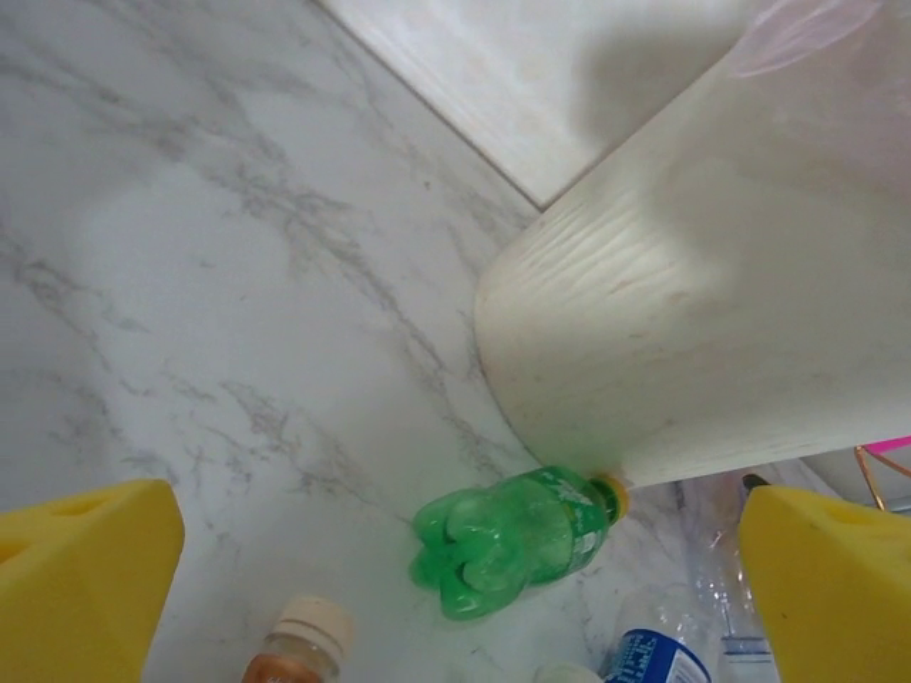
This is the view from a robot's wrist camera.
**Turn this picture through a full turn: is the bin @ (683, 327) then on the right or left of it?**
Right

**Where should a robot be, right or left of the bin @ (683, 327), to pull it away from the side edge of the picture it's nearest?**
Left

